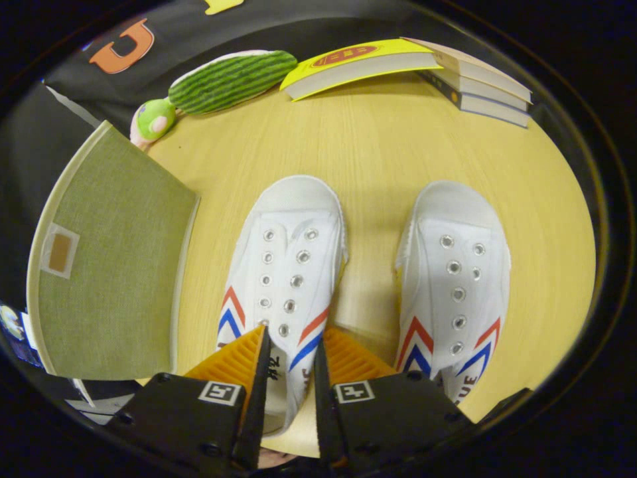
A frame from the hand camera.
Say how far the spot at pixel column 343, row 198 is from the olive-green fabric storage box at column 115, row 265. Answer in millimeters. about 228 millimeters
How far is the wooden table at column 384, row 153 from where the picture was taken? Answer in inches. about 7.9 inches
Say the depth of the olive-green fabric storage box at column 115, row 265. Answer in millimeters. about 126 millimeters
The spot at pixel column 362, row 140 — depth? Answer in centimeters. about 21.5 centimeters
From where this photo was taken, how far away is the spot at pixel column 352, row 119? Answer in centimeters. about 23.4 centimeters
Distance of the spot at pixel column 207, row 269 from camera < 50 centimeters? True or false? true
